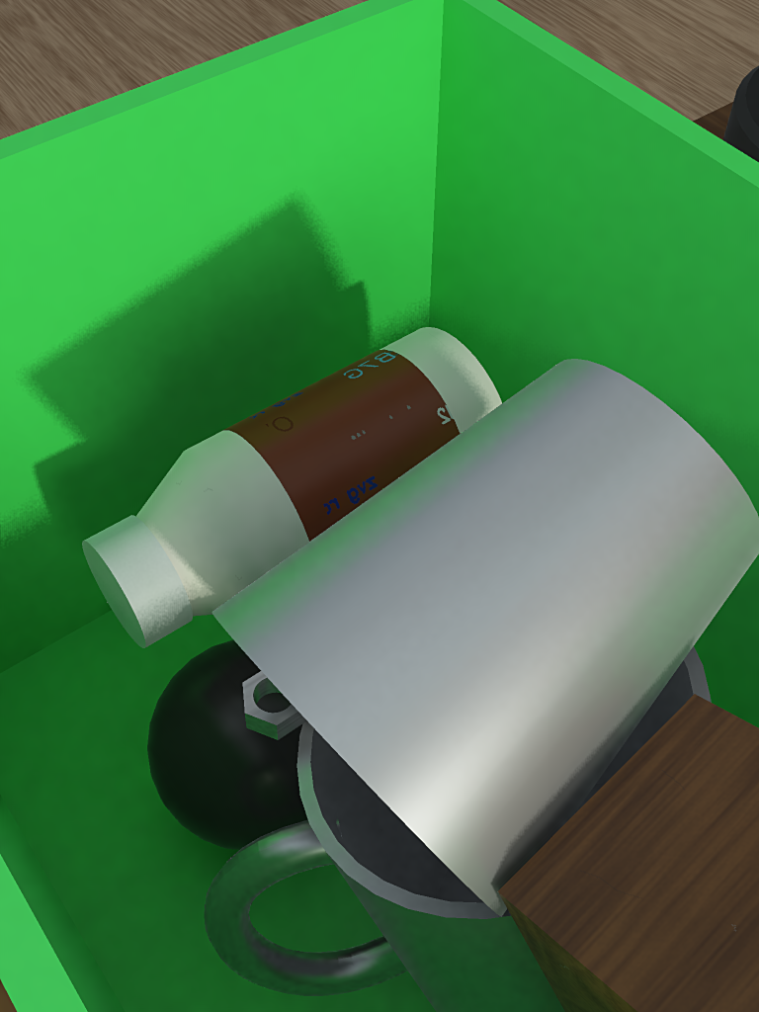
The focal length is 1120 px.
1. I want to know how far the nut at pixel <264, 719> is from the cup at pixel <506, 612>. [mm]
Around 78 millimeters, point to point.
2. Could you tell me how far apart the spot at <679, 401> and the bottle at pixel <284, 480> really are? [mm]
Looks like 103 millimeters.
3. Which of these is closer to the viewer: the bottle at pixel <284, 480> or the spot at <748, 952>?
Looks like the spot at <748, 952>.
